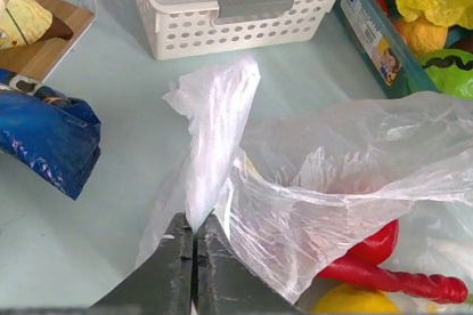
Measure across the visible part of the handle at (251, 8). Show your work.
True size ≈ 7.8 cm
Edge pixels: (218, 12), (292, 4)
Size in the image = √((292 − 218)² + (12 − 4)²) = 74 px
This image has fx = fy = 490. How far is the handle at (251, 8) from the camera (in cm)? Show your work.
Depth = focal length × true size ÷ size in the image = 490 × 7.8 ÷ 74 = 51.6 cm
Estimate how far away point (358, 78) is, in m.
0.559
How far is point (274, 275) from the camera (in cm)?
22.3
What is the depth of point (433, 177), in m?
0.226
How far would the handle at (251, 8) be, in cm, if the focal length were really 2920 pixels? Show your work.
Depth = focal length × true size ÷ size in the image = 2920 × 7.8 ÷ 74 = 307.8 cm
